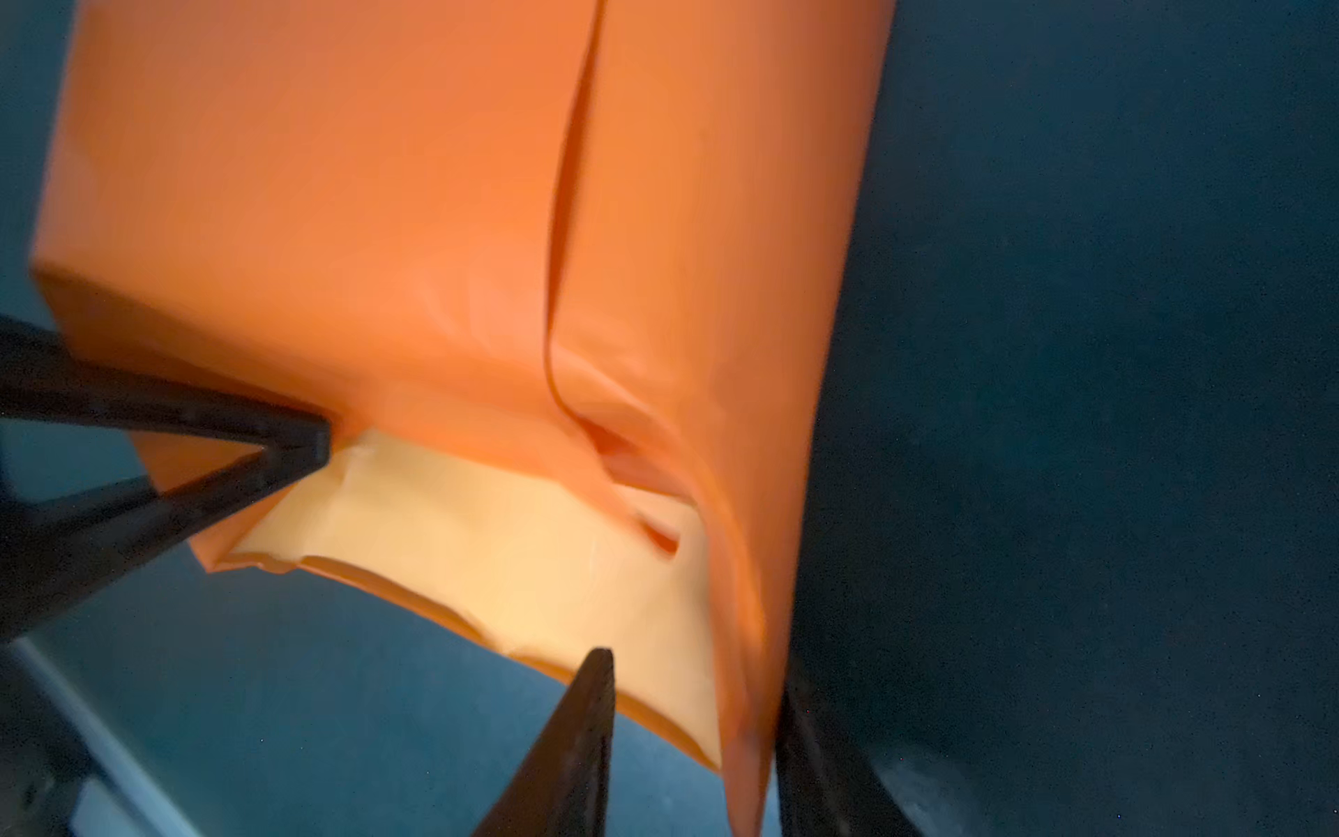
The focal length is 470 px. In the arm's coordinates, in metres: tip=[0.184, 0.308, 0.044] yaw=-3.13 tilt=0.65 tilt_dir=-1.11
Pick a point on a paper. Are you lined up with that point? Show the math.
Paper: pixel (363, 182)
Spot straight below the gripper: (711, 627)
Error right in the image ~ -0.044 m
Error up in the image ~ 0.085 m
Image right, in the arm's axes = (cos(yaw), sin(yaw)) = (cos(-3.13), sin(-3.13)) = (-1.000, -0.012)
Image up, in the arm's axes = (-sin(yaw), cos(yaw)) = (0.012, -1.000)
Move = error right * image right + error up * image up = -0.044 * (-1.000, -0.012) + 0.085 * (0.012, -1.000) = (0.045, -0.084) m
Target = tip + move = (0.184, 0.308) + (0.045, -0.084) = (0.229, 0.224) m
Length of the move = sqrt(0.045**2 + (-0.084)**2) = 0.095 m
Lined up (within 0.02 m)? 0.095 >= 0.02, so no
